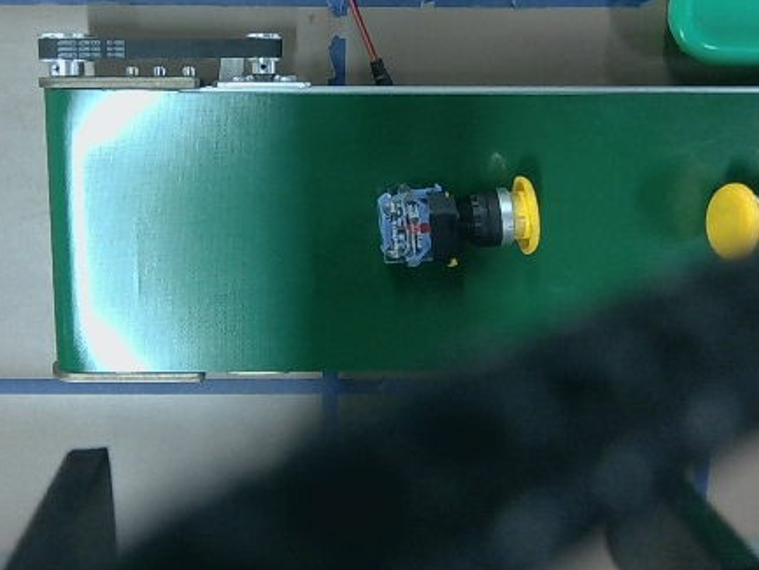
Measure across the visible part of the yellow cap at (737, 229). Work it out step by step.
Real size ≈ 3.9 cm
Opposite edges: (737, 183), (737, 258)
Size in pixels = 258 - 183 = 75 px
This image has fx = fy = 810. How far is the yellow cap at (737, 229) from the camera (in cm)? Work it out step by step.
Depth = focal length · real size / size in pixels = 810 · 3.9 / 75 = 42.1 cm
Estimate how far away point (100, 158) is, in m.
0.41
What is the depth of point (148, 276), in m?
0.42
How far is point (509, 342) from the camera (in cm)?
43.2
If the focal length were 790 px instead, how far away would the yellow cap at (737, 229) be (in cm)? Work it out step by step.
Depth = focal length · real size / size in pixels = 790 · 3.9 / 75 = 41.1 cm
